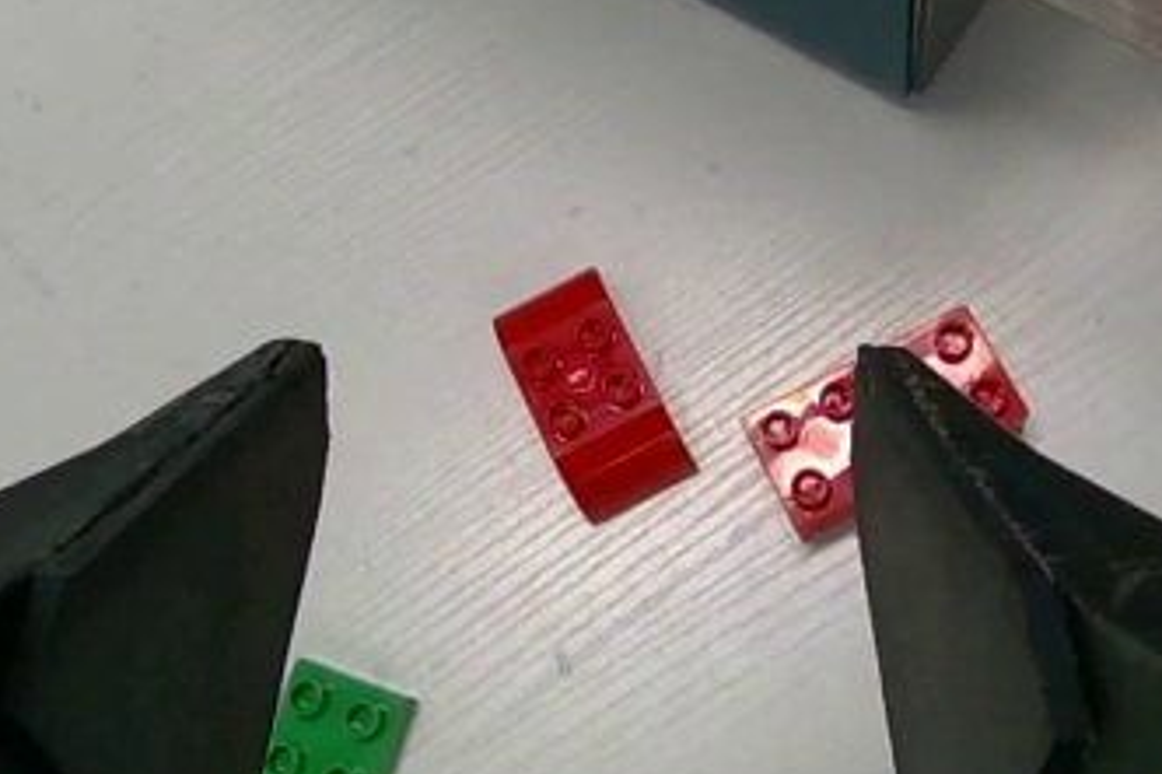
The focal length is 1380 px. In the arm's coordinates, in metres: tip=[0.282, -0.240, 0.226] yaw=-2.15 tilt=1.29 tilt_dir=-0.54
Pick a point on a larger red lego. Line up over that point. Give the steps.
Larger red lego: at (803, 432)
Where the gripper would land: (738, 615)
Offset right in the image ≈ 0.019 m
Offset up in the image ≈ 0.041 m
Image right, in the arm's axes = (cos(yaw), sin(yaw)) = (cos(-2.15), sin(-2.15)) = (-0.547, -0.837)
Image up, in the arm's axes = (-sin(yaw), cos(yaw)) = (0.837, -0.547)
Move = offset right × image right + offset up × image up = 0.019 × (-0.547, -0.837) + 0.041 × (0.837, -0.547) = (0.024, -0.038) m
Goal = tip + move = (0.282, -0.240) + (0.024, -0.038) = (0.306, -0.278) m
Distance to move = √(0.024² + (-0.038)²) = 0.045 m
Lined up to begin with (within 0.02 m)? 0.045 ≥ 0.02, so no
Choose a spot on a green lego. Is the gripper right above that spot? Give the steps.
Green lego: at (344, 730)
Where the gripper would land: (738, 615)
Offset right in the image ≈ -0.098 m
Offset up in the image ≈ -0.029 m
Image right, in the arm's axes = (cos(yaw), sin(yaw)) = (cos(-2.15), sin(-2.15)) = (-0.547, -0.837)
Image up, in the arm's axes = (-sin(yaw), cos(yaw)) = (0.837, -0.547)
Move = offset right × image right + offset up × image up = -0.098 × (-0.547, -0.837) + (-0.029) × (0.837, -0.547) = (0.029, 0.098) m
Goal = tip + move = (0.282, -0.240) + (0.029, 0.098) = (0.311, -0.142) m
Distance to move = √(0.029² + 0.098²) = 0.102 m
Lined up (within 0.02 m)? 0.102 ≥ 0.02, so no
